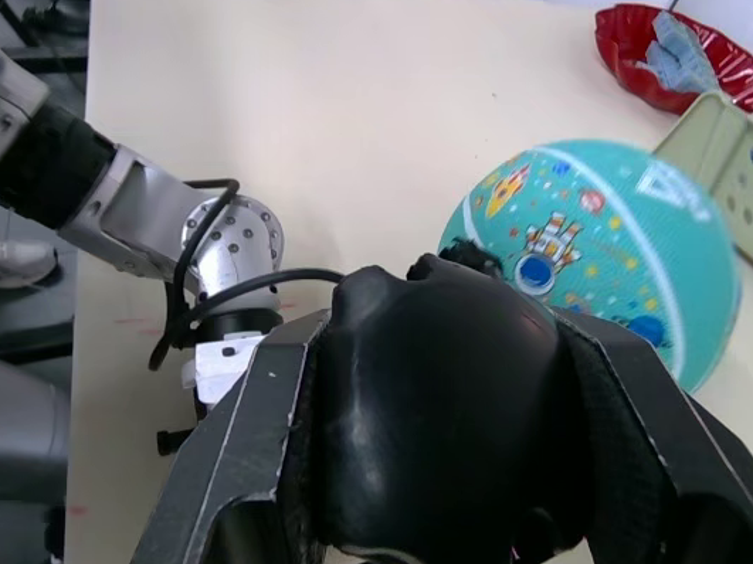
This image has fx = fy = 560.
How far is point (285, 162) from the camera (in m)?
0.479
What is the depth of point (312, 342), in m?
0.080
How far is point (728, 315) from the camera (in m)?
0.282
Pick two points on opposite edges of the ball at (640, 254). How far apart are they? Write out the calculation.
Actual size: about 14.8 cm
Opposite edges: (494, 170), (737, 311)
Size in pixels = sqrt((737 - 494)^2 + (311 - 170)^2) = 281 px
